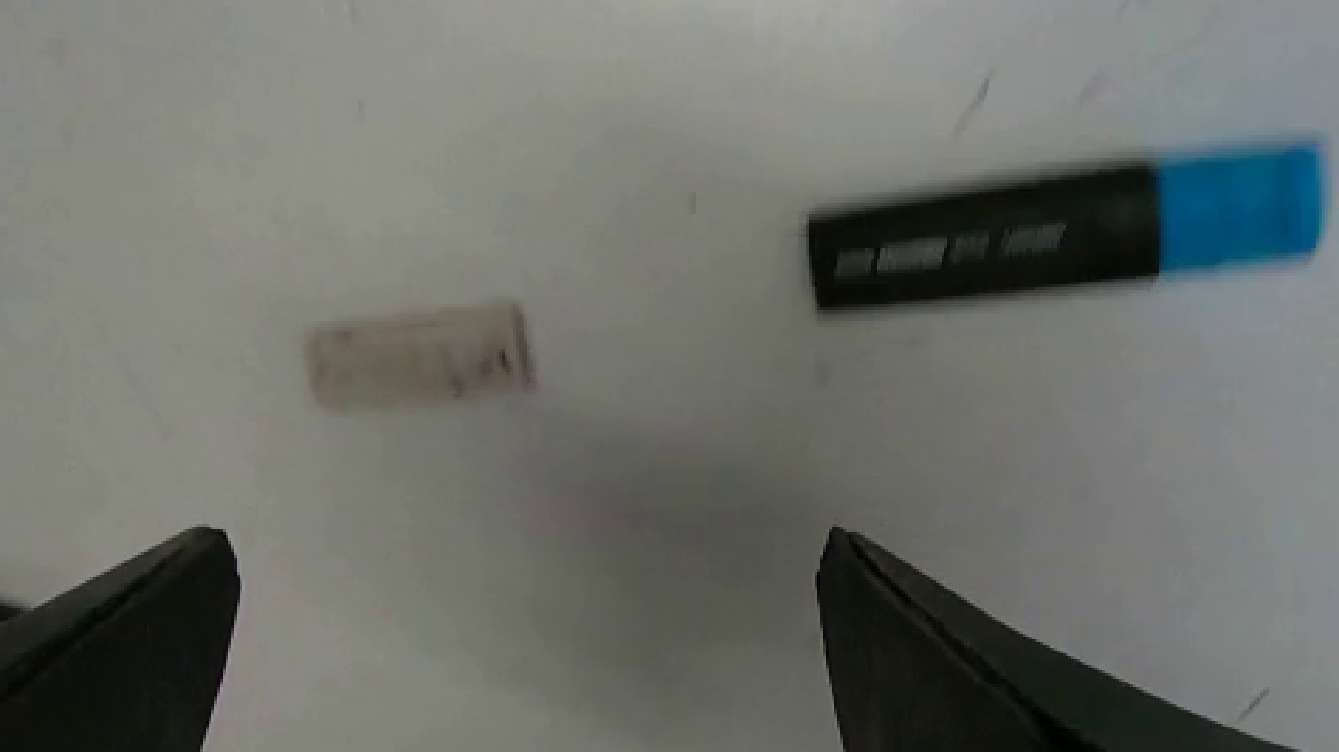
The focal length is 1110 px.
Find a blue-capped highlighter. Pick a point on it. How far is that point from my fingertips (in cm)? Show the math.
Where the fingertips would meet: pixel (526, 557), depth ~ 14.9 cm
Blue-capped highlighter: pixel (1238, 207), depth ~ 22.9 cm
Ahead = object depth - fingertip depth = 22.9 - 14.9 = 8.0 cm
Right of the fingertips ~ 14.6 cm
Down from the fingertips ~ -6.4 cm
Total distance = sqrt(ahead**2 + right**2 + down**2) = sqrt(8.0**2 + 14.6**2 + (-6.4)**2) = 17.8 cm
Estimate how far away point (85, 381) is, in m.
0.30
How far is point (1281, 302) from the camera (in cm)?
24.6
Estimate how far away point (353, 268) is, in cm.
27.5
